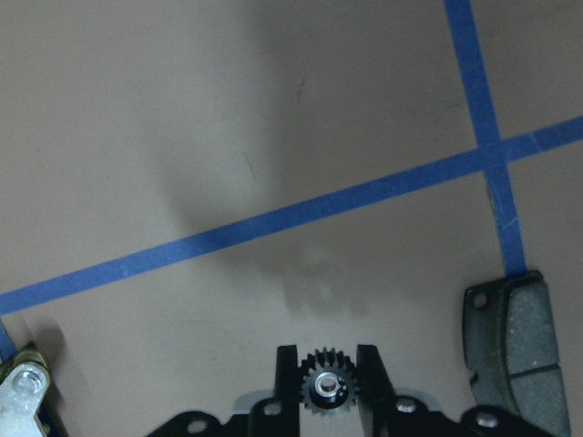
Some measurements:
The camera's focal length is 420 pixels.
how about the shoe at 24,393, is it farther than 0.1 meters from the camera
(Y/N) Y.
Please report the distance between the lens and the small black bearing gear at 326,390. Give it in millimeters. It's 154 millimeters away.
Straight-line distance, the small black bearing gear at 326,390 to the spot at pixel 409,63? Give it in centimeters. Close to 13.3 centimeters.
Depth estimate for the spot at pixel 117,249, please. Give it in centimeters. Around 19.0 centimeters.
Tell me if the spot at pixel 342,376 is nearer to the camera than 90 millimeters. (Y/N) N.
